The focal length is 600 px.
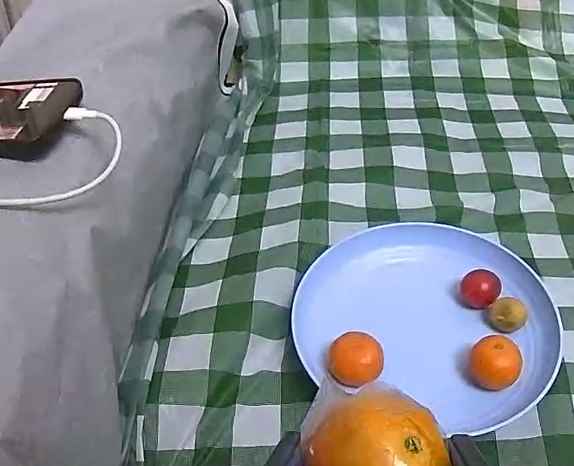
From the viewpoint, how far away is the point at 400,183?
1.797ft

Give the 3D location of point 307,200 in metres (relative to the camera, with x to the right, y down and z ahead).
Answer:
(0.017, -0.029, 0.530)

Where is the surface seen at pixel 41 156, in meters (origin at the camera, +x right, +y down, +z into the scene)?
(-0.160, -0.052, 0.365)

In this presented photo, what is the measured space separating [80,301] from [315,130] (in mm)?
347

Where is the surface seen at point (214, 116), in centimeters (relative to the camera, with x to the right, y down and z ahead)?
(-7.4, -11.7, 59.0)

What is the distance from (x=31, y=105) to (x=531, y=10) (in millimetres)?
591

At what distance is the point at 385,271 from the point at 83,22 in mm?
339

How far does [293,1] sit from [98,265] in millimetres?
458

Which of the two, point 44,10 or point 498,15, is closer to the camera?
point 44,10

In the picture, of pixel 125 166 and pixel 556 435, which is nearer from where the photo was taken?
pixel 556 435

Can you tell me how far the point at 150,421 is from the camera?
0.38 metres

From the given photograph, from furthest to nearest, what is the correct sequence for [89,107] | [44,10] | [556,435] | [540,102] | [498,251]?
[540,102] → [44,10] → [498,251] → [89,107] → [556,435]

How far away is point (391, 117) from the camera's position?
0.63m

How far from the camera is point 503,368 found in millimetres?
374

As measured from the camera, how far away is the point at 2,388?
27.4 cm

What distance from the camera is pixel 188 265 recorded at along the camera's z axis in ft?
1.60

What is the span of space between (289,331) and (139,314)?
11.2 cm

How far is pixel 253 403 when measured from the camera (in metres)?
0.40

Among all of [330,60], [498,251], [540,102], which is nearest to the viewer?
[498,251]

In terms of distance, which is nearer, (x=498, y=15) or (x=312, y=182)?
(x=312, y=182)

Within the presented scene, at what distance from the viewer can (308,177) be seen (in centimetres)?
56.0

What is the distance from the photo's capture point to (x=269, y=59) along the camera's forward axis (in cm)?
67.0

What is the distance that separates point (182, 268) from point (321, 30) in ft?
1.22
